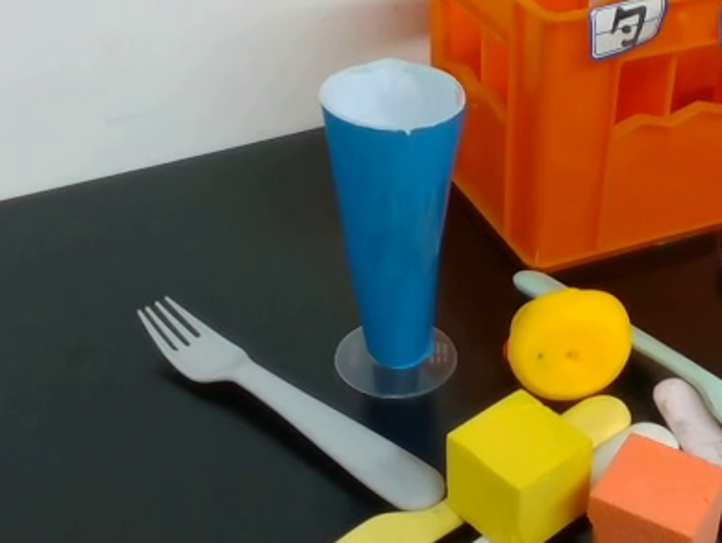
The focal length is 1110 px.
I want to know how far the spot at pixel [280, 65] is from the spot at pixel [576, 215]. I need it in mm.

200 mm

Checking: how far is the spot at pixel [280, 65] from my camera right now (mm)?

625 mm

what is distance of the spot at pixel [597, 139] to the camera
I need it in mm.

498 mm

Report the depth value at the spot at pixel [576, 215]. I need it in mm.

521 mm

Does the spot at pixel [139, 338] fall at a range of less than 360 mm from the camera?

No

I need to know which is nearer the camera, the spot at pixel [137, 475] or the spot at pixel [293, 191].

The spot at pixel [137, 475]

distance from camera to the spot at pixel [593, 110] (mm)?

488 mm

